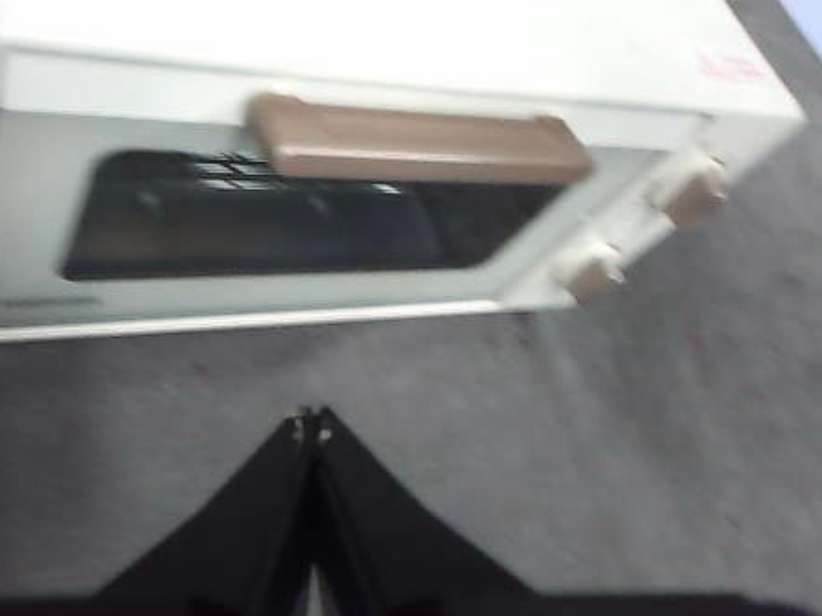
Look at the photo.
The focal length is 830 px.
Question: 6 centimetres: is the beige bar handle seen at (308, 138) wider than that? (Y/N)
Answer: N

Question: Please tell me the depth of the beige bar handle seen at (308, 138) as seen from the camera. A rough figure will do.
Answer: about 26 centimetres

